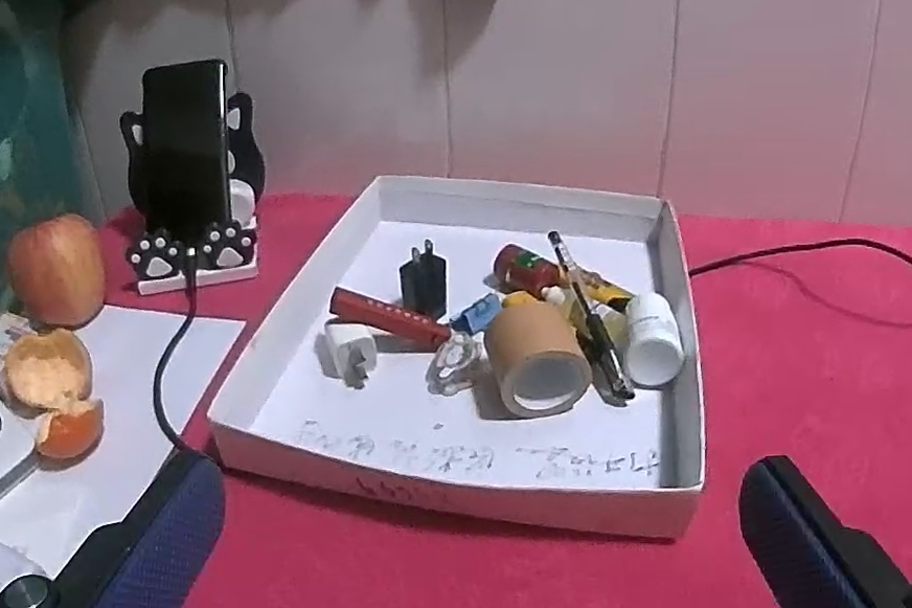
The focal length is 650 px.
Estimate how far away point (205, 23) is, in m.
0.52
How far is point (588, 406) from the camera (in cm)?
37.5
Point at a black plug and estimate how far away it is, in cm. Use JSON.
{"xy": [424, 277], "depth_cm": 41.9}
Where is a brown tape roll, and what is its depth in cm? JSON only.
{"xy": [534, 359], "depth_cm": 34.2}
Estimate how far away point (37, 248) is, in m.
0.39
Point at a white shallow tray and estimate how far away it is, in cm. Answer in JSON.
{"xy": [684, 337], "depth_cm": 38.6}
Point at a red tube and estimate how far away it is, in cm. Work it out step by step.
Position in the image: (387, 314)
Opposite edges: (329, 299), (449, 337)
Size in the image = sqrt((449 - 329)^2 + (337 - 299)^2) = 126 px
Actual size ≈ 7.9 cm
Depth = focal length * actual size / size in the image = 650 * 7.9 / 126 = 40.8 cm
